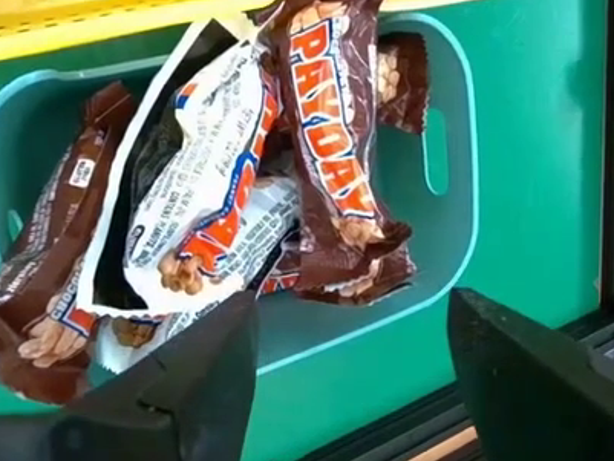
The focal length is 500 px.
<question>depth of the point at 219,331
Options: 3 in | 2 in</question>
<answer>3 in</answer>
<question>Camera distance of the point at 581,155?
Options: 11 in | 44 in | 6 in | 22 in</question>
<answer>11 in</answer>
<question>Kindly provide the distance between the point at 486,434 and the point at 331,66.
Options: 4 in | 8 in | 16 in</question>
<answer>4 in</answer>
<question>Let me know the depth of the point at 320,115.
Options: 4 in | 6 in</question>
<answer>6 in</answer>
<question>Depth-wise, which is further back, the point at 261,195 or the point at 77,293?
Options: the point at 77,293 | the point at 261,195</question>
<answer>the point at 261,195</answer>
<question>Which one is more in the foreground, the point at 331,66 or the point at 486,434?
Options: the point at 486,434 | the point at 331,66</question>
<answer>the point at 486,434</answer>
